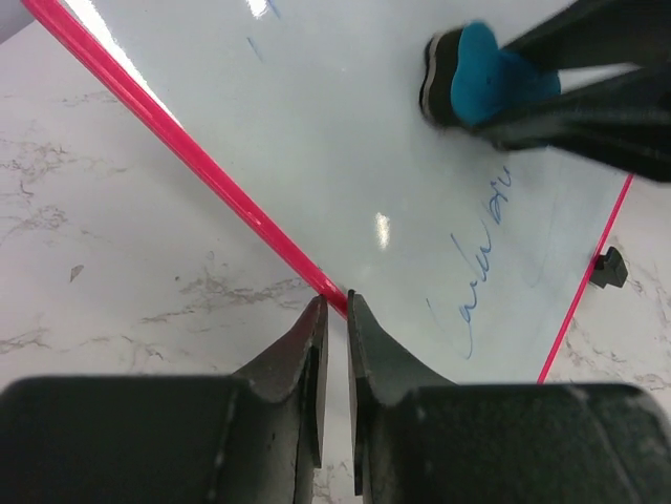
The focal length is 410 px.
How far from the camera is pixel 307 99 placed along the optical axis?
0.440 ft

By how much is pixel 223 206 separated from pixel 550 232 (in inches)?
8.42

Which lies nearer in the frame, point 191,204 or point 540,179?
point 540,179

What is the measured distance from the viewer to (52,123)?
29.2 centimetres

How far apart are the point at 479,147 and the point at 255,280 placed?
0.160 metres

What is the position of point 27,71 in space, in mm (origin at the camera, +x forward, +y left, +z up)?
(304, 235, 136)

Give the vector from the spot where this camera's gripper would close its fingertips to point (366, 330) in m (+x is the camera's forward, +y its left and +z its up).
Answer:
(-0.041, -0.008, -0.001)

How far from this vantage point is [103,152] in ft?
0.950

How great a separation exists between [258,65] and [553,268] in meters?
0.213

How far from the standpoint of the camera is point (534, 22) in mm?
217

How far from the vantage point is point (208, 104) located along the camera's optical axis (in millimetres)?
109

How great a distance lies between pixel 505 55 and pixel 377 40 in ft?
0.172

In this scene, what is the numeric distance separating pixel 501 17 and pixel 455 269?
0.416 ft

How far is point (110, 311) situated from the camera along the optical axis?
0.832 feet

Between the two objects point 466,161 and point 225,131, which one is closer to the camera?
point 225,131

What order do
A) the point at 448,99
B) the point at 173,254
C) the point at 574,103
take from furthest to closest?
the point at 173,254, the point at 448,99, the point at 574,103

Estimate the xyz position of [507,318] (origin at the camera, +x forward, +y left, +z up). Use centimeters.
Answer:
(22.6, -9.2, -3.6)

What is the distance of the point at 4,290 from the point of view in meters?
0.249

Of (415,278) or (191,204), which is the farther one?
(191,204)

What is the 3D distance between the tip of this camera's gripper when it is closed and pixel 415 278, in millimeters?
44

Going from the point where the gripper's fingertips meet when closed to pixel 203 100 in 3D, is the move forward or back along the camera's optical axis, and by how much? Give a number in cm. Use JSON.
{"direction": "back", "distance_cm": 4.2}

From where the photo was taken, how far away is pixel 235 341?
0.844 feet

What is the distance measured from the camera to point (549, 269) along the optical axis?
0.250 m

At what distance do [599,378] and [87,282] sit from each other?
34.4 cm

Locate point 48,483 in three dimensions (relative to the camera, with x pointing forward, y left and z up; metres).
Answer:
(0.030, 0.021, -0.017)

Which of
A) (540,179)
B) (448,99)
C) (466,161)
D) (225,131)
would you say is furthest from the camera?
(540,179)

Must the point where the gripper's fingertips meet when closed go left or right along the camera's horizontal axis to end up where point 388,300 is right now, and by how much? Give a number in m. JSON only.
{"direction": "right", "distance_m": 0.021}
